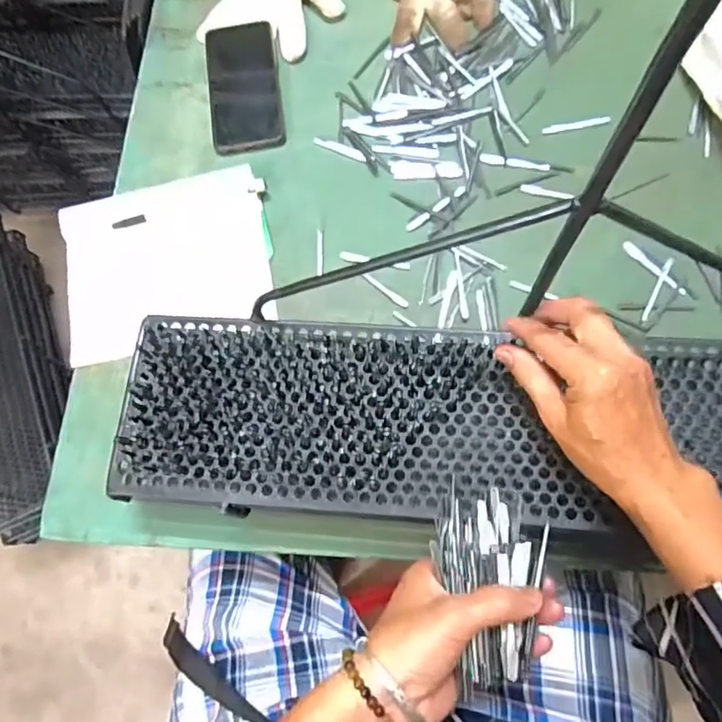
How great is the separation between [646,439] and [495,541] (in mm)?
113

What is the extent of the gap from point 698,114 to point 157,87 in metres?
0.58

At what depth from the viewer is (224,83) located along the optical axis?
0.59m

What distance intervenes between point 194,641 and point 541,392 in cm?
37.3

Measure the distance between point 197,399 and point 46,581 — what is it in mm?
866

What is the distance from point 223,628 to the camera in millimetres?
465

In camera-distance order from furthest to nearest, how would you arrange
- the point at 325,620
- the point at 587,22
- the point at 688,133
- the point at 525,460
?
1. the point at 587,22
2. the point at 688,133
3. the point at 325,620
4. the point at 525,460

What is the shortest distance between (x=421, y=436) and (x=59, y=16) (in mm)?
1113

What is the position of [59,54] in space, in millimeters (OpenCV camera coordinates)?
(-554, -563, 979)

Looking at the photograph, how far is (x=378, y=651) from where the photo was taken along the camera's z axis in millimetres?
299

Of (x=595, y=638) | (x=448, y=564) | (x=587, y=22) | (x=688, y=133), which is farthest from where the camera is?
(x=587, y=22)

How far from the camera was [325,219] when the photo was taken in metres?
0.53

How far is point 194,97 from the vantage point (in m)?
0.59

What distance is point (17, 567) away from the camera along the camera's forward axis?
39.79 inches

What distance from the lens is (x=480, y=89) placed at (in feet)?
1.85

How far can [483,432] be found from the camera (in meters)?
0.39

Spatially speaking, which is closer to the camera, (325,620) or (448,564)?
(448,564)

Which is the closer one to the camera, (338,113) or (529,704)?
(529,704)

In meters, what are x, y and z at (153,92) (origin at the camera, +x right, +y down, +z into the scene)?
(-0.232, -0.299, 0.594)

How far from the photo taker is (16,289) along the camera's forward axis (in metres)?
1.02

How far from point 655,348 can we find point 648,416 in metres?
0.11

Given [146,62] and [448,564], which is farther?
[146,62]

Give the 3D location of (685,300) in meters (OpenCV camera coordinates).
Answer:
(0.292, -0.055, 0.479)
